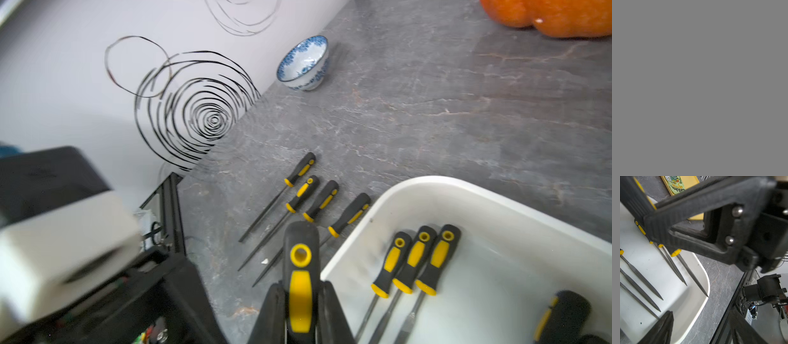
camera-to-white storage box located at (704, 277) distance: 22 centimetres
